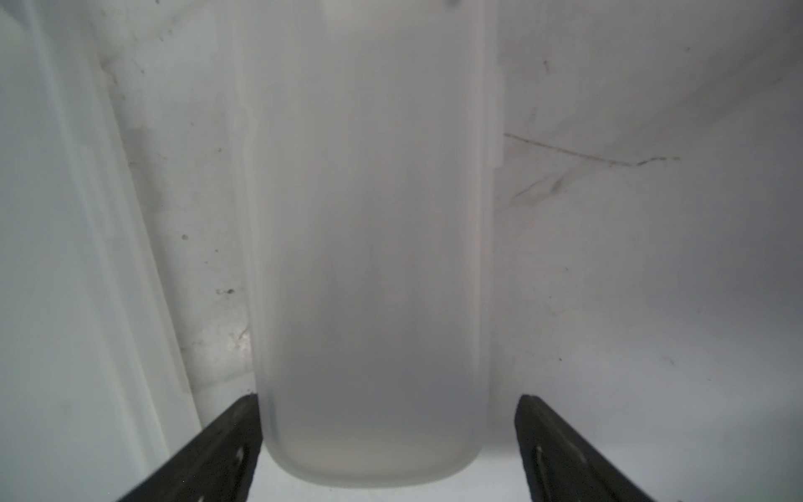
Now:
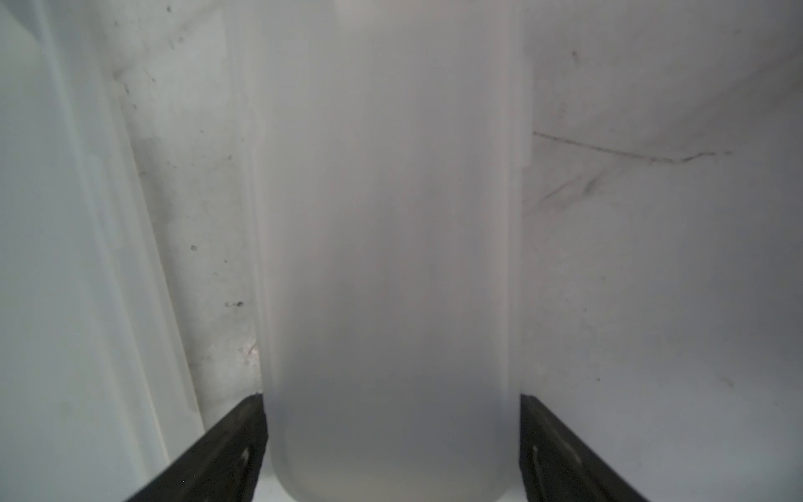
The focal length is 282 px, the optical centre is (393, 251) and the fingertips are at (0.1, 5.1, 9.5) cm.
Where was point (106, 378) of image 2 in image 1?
[101, 366]
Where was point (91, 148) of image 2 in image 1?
[82, 139]
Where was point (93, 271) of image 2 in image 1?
[85, 259]
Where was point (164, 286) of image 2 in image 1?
[155, 274]
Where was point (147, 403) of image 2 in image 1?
[142, 389]
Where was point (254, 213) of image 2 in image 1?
[244, 204]
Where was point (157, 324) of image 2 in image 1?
[149, 311]
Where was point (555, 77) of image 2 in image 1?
[526, 84]
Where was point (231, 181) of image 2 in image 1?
[221, 173]
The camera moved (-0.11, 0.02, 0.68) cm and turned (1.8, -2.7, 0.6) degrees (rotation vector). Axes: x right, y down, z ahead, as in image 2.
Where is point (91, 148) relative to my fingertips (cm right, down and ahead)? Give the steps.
Match in image 1: (82, 139)
Lens distortion: small, but non-square pixels can throw off triangulation
Estimated depth ≈ 9.3 cm
Right of the camera ≈ -10.0 cm
Down from the camera ≈ -3.2 cm
Offset = (right, down, depth) − fingertips = (-10.0, -3.2, 9.3) − (0.1, 5.1, 9.5) = (-10.1, -8.3, -0.2) cm
Between the fingers? no
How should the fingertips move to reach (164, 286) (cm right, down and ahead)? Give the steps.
Match in image 1: (155, 274)
Lens distortion: small, but non-square pixels can throw off triangulation
Estimated depth ≈ 9.7 cm
Right of the camera = (x − centre x) × depth ÷ focal length = (164 − 393) × 9.7 ÷ 282 = -7.9 cm
Down from the camera = (y − centre y) × depth ÷ focal length = (286 − 251) × 9.7 ÷ 282 = 1.2 cm
Offset = (right, down, depth) − fingertips = (-7.9, 1.2, 9.7) − (0.1, 5.1, 9.5) = (-8.0, -3.9, 0.2) cm
Between the fingers? no
